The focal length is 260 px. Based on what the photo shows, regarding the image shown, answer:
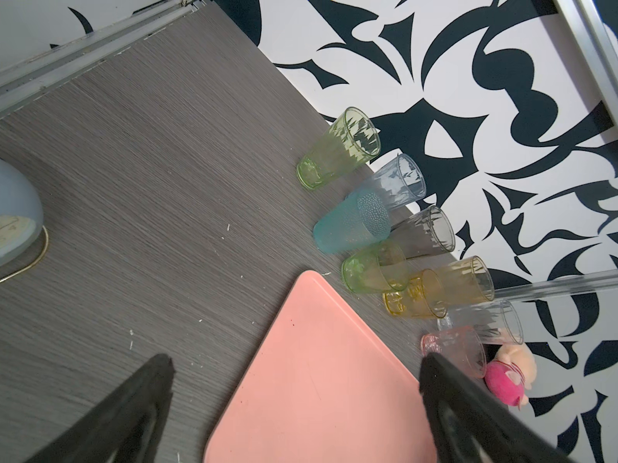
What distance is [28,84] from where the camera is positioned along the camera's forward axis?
279mm

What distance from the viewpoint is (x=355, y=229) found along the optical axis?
1.267 feet

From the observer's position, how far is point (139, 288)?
271mm

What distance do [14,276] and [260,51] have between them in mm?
537

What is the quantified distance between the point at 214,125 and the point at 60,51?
0.217 metres

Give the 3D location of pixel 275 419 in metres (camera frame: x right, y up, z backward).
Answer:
(-0.042, -0.215, -0.323)

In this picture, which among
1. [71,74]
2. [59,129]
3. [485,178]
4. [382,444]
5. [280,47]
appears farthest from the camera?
[485,178]

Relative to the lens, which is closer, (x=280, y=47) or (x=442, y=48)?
(x=442, y=48)

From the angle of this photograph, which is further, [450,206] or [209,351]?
[450,206]

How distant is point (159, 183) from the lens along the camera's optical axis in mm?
317

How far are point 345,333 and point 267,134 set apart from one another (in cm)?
35.5

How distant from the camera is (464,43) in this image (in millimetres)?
486

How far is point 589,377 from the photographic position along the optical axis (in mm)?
708

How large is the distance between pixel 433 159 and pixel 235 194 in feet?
1.709

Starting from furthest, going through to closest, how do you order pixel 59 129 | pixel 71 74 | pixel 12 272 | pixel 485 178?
pixel 485 178 → pixel 71 74 → pixel 59 129 → pixel 12 272

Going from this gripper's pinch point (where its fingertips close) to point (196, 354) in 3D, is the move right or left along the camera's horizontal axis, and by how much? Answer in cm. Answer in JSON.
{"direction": "left", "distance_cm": 12.1}

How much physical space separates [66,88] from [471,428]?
17.33 inches

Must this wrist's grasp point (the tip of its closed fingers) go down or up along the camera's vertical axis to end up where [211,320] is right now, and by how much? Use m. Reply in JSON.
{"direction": "down", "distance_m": 0.053}

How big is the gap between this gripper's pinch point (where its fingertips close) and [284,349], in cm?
28.3

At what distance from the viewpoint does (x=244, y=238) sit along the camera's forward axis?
0.373m

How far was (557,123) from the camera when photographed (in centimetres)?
54.3

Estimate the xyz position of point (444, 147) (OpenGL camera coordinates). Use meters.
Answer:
(0.323, 0.190, -0.637)

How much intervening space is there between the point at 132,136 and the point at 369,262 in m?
0.373

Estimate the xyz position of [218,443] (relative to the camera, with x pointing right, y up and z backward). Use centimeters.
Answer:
(-9.7, -21.0, -27.6)

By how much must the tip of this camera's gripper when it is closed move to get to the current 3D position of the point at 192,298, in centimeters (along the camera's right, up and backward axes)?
(-13.3, -2.6, -20.8)

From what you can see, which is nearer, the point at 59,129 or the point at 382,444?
the point at 59,129

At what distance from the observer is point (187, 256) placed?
312 mm
